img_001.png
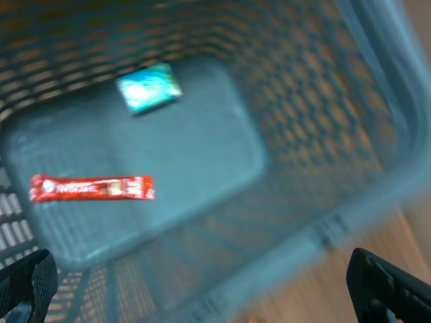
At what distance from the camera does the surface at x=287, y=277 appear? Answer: ~19.7 cm
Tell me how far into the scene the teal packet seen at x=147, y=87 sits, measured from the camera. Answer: ~41.5 cm
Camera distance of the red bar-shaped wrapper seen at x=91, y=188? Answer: ~39.0 cm
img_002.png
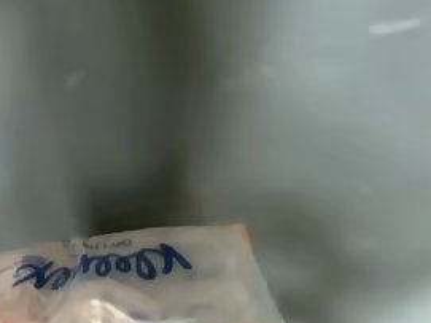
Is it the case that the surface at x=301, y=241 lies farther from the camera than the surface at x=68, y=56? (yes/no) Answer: yes
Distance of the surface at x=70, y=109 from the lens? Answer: ~8.8 cm
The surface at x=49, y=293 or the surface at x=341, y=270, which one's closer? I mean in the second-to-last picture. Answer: the surface at x=49, y=293
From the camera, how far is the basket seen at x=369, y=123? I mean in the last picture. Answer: ~9.7 cm
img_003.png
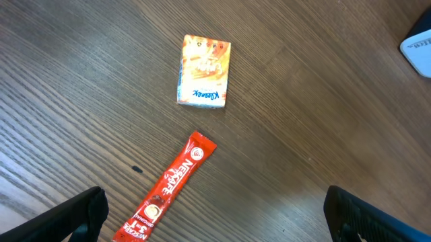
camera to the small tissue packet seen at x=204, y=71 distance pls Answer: ~23.9 cm
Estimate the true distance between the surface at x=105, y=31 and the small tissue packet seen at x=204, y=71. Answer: ~11.7 cm
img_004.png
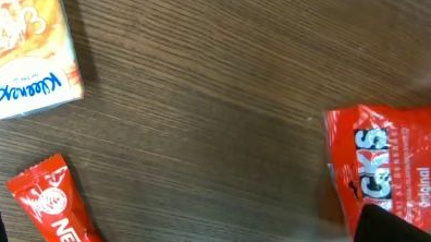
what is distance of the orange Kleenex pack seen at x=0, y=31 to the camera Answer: ~14.8 cm
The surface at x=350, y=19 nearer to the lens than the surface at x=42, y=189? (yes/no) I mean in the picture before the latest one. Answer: no
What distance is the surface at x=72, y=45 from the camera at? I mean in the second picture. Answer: ~8.3 cm
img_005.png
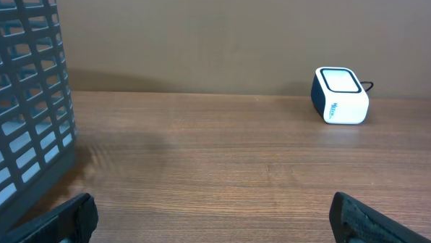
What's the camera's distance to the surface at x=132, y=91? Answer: ~64.2 cm
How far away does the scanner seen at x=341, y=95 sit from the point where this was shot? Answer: ~47.7 cm
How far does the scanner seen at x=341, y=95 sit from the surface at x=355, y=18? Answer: ~20.2 cm
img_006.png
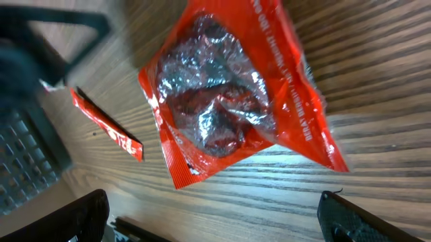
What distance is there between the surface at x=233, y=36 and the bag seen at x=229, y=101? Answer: ~3.2 cm
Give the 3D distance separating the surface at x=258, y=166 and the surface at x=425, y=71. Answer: ~10.7 cm
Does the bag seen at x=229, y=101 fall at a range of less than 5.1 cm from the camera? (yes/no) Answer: no
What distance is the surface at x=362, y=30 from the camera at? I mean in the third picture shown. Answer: ~32.4 cm
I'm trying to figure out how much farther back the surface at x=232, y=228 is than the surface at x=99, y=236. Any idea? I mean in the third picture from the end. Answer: ~3.7 cm
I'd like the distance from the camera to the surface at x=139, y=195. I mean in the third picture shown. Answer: ~25.5 cm
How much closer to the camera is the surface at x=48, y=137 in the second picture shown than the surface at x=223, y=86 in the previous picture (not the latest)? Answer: 53.9 cm
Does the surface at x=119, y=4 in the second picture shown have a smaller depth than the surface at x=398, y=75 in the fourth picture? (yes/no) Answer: yes
